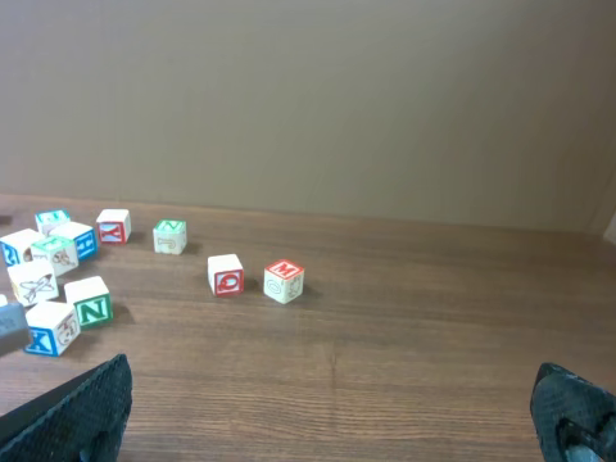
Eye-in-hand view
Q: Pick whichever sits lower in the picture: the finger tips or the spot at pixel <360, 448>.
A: In the picture, the spot at pixel <360, 448> appears lower than the finger tips.
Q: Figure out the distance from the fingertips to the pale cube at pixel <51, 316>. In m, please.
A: 0.324 m in a straight line.
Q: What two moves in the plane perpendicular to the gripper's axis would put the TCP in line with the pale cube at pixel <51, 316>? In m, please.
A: Move 0.224 m to the left and 0.128 m down.
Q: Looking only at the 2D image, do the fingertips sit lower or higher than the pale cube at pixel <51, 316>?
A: In the 2D image, the fingertips appear lower than the pale cube at pixel <51, 316>.
